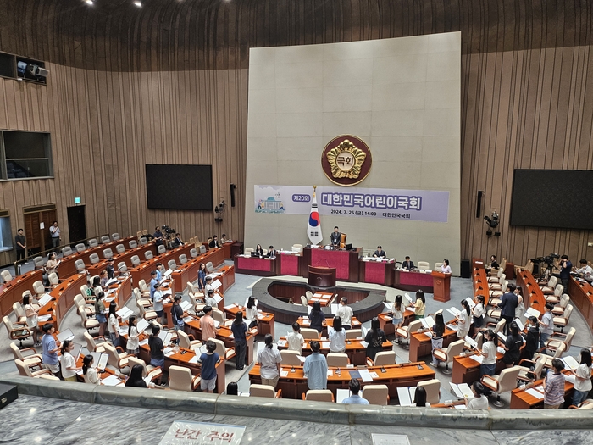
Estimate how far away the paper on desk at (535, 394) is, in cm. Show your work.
Endpoints: (526, 389), (543, 398)
Actual size ≈ 28.6 cm
Size in the image = √((543 - 526)² + (398 - 389)²) = 19 px
Focal length ≈ 420 px
Depth = focal length × actual size / size in the image = 420 × 28.6 / 19 = 632.2 cm
